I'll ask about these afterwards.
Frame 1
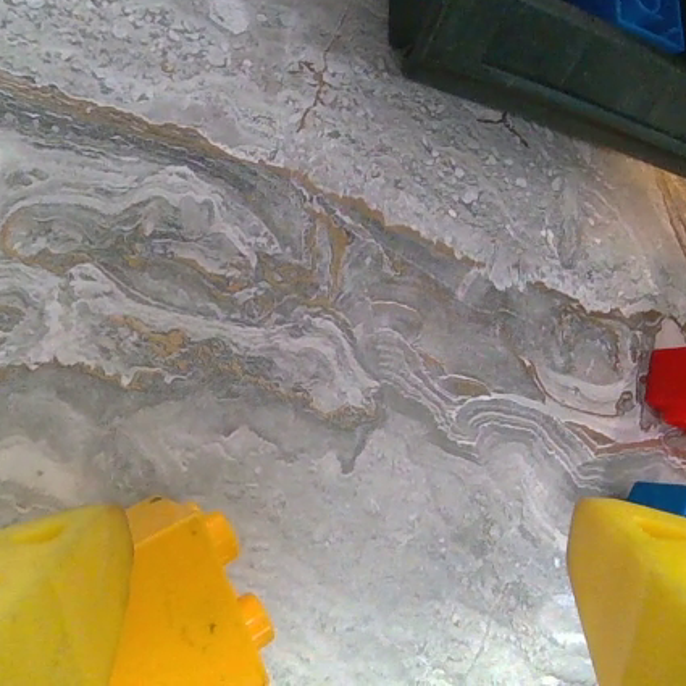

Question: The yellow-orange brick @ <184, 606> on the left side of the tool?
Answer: yes

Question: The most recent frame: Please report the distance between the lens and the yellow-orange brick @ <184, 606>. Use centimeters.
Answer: about 9.7 centimetres

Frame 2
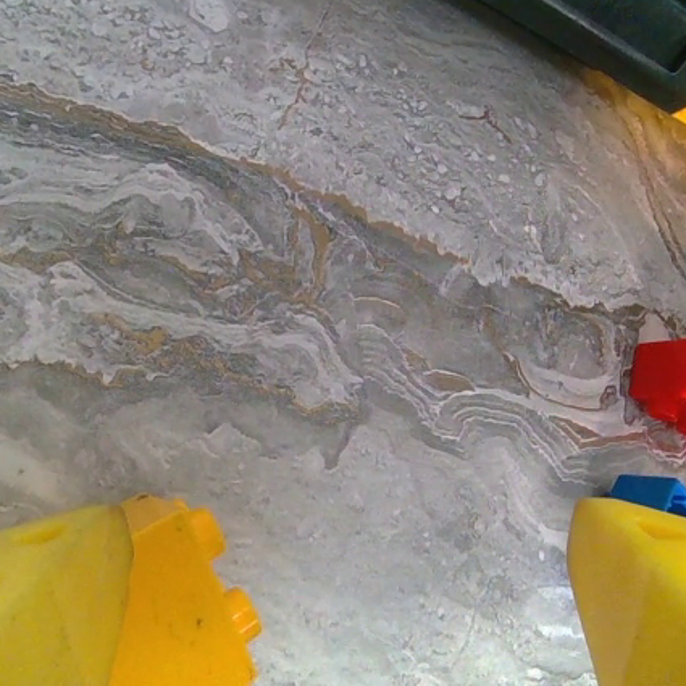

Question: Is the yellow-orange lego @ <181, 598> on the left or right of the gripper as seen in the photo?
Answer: left

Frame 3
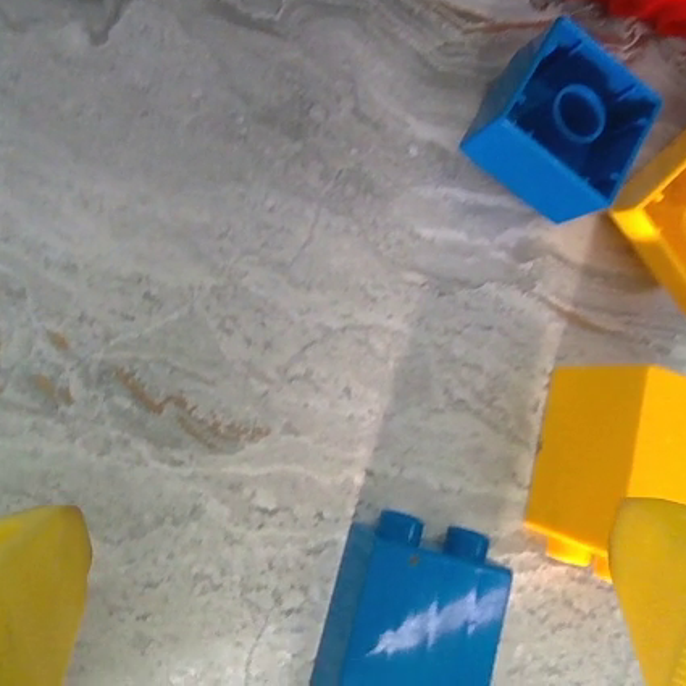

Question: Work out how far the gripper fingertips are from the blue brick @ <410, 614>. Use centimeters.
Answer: about 4.1 centimetres

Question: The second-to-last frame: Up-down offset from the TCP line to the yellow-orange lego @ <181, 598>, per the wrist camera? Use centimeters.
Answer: down by 1.4 centimetres

